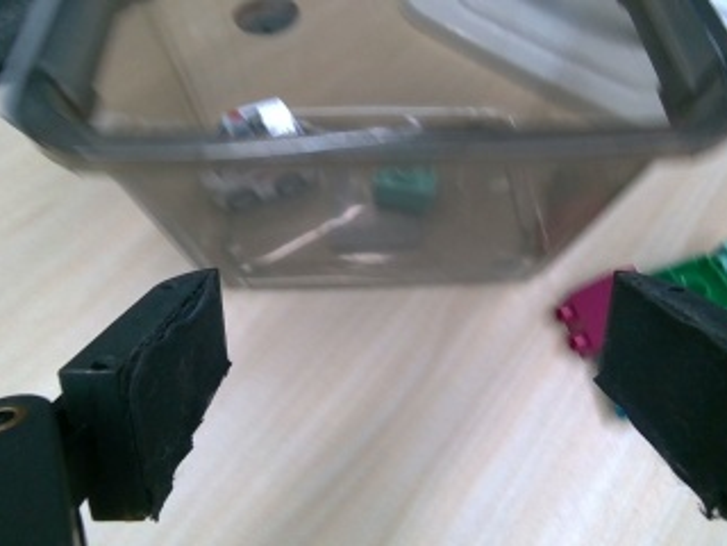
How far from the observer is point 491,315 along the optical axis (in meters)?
0.259

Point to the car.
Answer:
(260, 121)

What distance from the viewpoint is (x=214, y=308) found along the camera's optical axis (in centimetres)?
9.1

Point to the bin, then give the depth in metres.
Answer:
[523, 214], 0.205 metres

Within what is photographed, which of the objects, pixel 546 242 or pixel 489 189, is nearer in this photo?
pixel 489 189

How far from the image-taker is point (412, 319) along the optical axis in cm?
25.8

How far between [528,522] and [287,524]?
10.5 cm

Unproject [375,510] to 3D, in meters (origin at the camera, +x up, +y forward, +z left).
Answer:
(-0.104, 0.215, -0.006)

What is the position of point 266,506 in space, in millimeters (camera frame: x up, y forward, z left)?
(-102, 216, 42)

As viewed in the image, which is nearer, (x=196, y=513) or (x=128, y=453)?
(x=128, y=453)

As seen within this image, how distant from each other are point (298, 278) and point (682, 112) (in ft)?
0.590

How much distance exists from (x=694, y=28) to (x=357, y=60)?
22.5cm

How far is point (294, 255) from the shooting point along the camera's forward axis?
233 millimetres

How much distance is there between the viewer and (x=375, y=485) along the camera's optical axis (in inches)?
8.65

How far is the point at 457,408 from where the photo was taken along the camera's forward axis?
236mm

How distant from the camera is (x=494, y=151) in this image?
144 mm

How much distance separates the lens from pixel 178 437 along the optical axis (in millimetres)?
77

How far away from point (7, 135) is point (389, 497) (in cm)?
32.3
